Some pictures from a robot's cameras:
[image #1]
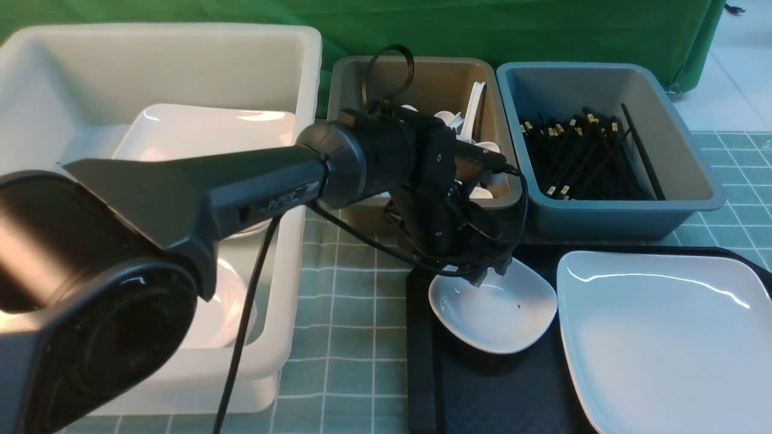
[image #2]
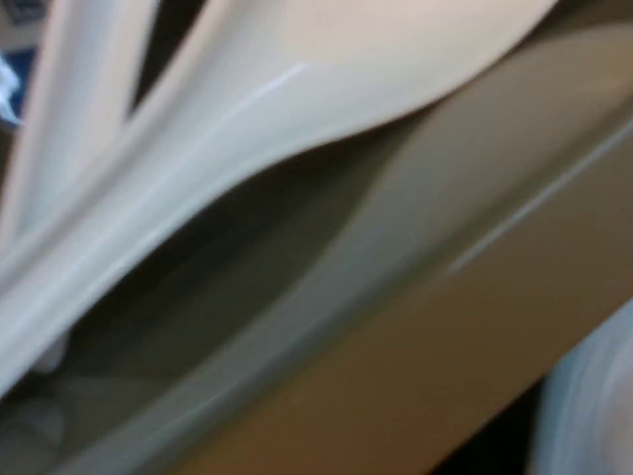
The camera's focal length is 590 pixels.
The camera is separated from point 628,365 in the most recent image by 0.13 m.
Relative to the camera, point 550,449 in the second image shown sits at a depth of 0.12 m.
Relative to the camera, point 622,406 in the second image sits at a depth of 0.13 m.
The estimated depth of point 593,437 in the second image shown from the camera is 0.13 m.
